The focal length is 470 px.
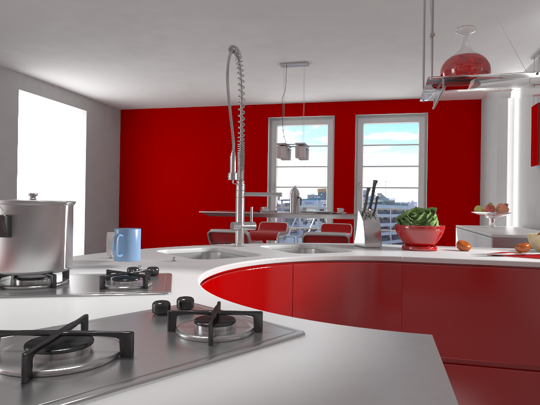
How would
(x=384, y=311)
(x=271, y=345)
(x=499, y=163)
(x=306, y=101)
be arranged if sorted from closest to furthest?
(x=271, y=345), (x=384, y=311), (x=499, y=163), (x=306, y=101)

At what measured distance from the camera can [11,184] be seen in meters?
5.45

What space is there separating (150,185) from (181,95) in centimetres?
171

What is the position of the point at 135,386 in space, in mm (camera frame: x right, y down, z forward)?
(-146, 200, 508)

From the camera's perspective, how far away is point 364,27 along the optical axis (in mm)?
3984

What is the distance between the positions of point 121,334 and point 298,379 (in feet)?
0.76

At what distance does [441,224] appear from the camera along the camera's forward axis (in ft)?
21.3

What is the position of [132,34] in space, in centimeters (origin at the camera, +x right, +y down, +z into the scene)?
(-124, -152, 421)

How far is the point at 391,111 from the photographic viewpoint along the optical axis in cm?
666

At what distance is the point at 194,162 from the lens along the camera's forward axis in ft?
24.2

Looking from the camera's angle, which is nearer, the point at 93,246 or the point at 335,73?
the point at 335,73

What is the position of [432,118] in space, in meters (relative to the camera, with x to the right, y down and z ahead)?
(2.26, -1.17, 6.53)

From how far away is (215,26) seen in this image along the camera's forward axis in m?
4.00

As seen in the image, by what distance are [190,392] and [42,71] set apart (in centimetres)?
589

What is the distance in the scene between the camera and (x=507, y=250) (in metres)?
2.25

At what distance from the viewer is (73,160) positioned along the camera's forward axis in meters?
6.84

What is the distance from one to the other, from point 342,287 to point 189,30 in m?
3.06

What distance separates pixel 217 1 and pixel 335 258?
247cm

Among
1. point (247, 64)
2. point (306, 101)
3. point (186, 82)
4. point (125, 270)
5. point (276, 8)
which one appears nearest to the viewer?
point (125, 270)

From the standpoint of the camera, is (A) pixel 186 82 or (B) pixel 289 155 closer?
(B) pixel 289 155

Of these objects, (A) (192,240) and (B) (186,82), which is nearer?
(B) (186,82)

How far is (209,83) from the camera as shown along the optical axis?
232 inches

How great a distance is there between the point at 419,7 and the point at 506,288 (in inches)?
100
